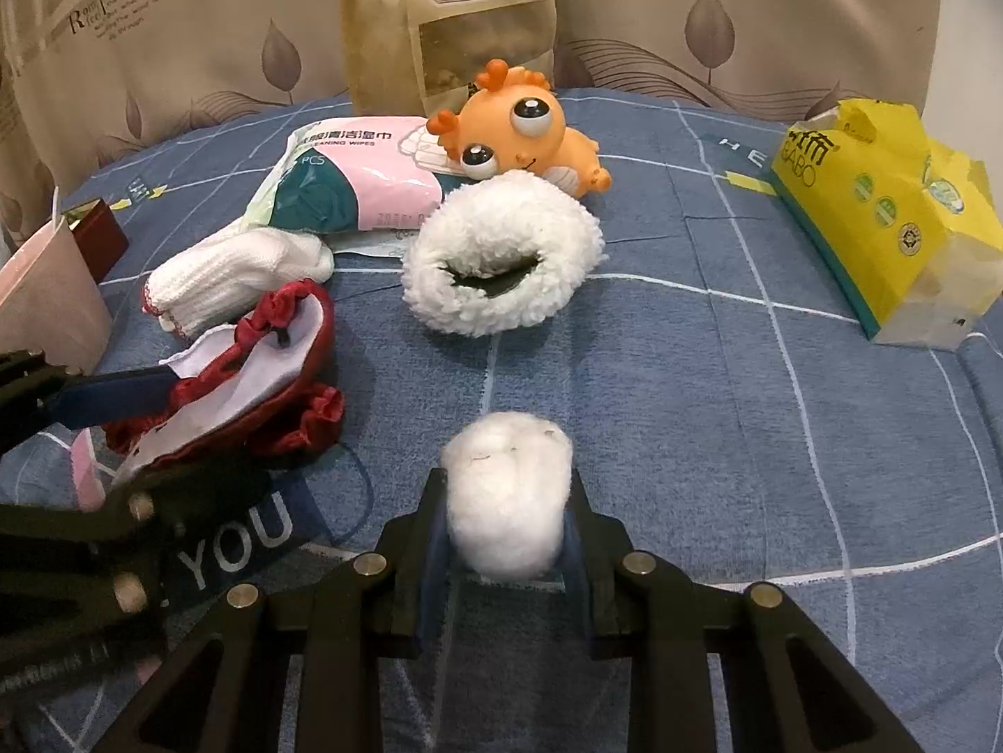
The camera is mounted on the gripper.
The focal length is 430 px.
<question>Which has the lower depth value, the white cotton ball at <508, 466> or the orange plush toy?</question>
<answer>white cotton ball</answer>
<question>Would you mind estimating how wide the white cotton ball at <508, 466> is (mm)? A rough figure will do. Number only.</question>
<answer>29</answer>
